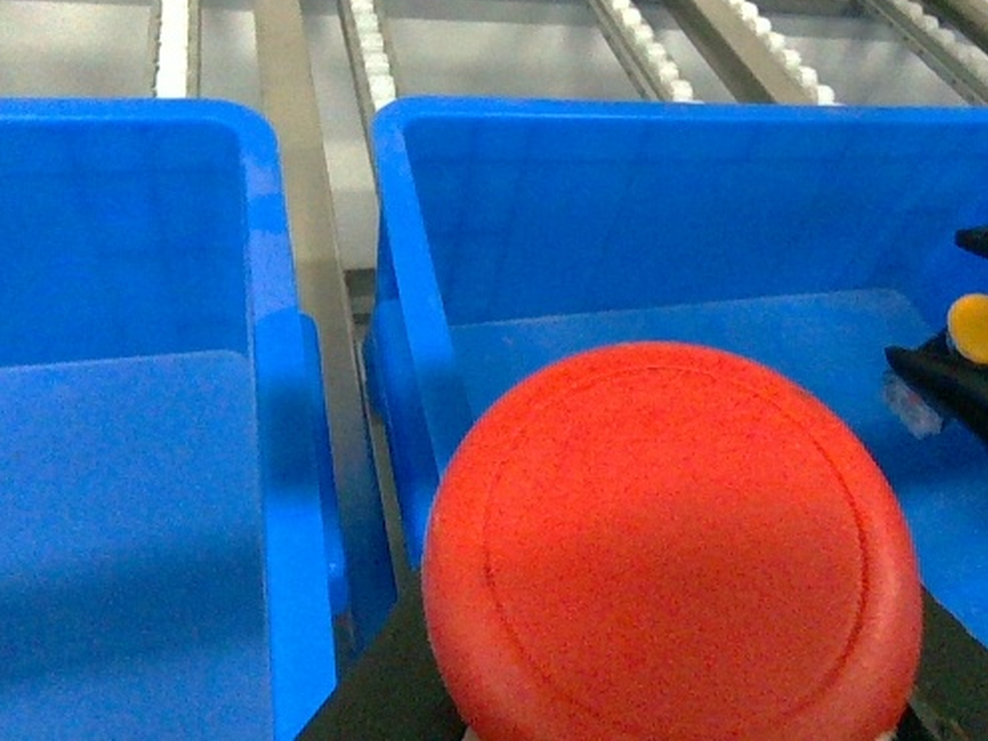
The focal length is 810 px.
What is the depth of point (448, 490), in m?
0.067
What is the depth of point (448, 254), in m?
0.451
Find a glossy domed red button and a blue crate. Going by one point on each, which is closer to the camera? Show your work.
Glossy domed red button: pixel (669, 556), depth ~ 6.2 cm
Blue crate: pixel (124, 570), depth ~ 36.1 cm
Comparison: 6.2 < 36.1
Closer to the camera: glossy domed red button
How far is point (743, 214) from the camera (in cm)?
50.4
